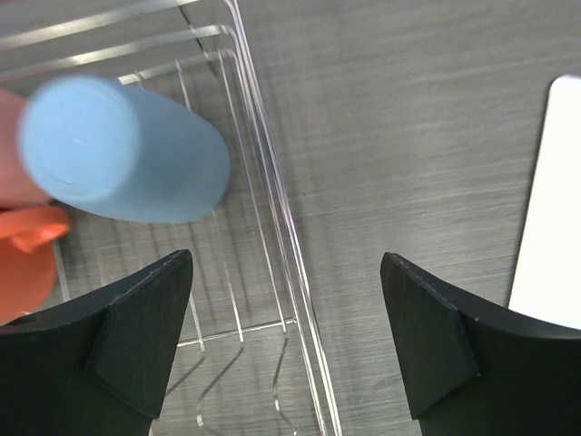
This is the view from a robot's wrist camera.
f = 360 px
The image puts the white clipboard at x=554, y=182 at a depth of 26.2 cm.
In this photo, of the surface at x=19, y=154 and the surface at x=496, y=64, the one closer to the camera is the surface at x=19, y=154.
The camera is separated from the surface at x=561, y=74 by 26.2 cm.
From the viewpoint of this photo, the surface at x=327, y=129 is 26.9 cm away.
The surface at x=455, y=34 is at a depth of 26.4 cm.
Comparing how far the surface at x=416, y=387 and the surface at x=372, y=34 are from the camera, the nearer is the surface at x=416, y=387.
